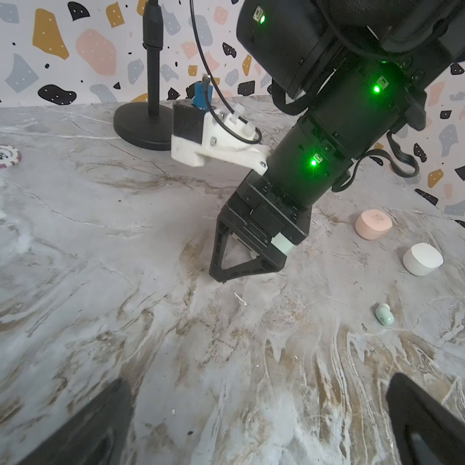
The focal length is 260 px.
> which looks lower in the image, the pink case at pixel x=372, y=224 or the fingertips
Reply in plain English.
The fingertips are lower in the image.
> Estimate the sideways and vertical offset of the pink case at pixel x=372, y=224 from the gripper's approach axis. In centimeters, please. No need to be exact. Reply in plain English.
Aligning the claw with the pink case at pixel x=372, y=224 in the gripper's frame takes 18 centimeters right and 6 centimeters down.
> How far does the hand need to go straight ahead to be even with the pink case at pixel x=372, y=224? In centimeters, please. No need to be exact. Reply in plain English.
The axial distance from the jaws to the pink case at pixel x=372, y=224 is 30 centimeters.
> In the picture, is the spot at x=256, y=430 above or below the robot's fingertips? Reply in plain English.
In the picture, the spot at x=256, y=430 is below the robot's fingertips.
